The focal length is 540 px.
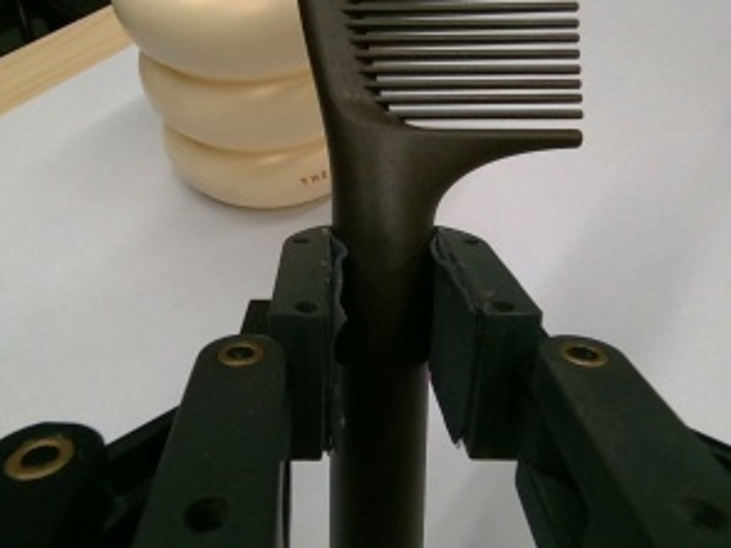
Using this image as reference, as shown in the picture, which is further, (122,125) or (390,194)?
(122,125)

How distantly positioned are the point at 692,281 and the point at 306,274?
0.629 feet

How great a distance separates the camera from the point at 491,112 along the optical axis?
3.69 inches

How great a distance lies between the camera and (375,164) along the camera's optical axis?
9.3 centimetres

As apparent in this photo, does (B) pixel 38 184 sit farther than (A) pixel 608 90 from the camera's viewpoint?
No

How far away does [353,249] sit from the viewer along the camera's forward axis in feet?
0.321

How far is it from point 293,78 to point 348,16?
101mm

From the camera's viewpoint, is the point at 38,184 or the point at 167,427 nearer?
the point at 167,427

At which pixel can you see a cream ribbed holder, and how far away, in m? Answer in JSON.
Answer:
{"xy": [229, 97], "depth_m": 0.192}

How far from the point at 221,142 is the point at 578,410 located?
17.7 centimetres

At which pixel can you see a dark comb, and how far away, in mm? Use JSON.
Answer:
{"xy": [439, 50], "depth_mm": 94}

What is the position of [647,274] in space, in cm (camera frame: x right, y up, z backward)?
(11.4, 0.0, -22.1)

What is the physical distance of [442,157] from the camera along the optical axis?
94 mm

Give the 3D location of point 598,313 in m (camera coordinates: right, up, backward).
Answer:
(0.089, -0.015, -0.209)

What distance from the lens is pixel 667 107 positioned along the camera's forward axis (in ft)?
0.942

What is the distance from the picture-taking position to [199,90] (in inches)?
7.56

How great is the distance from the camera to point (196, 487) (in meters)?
0.051

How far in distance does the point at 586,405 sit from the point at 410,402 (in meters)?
0.041

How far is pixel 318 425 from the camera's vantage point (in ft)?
0.258
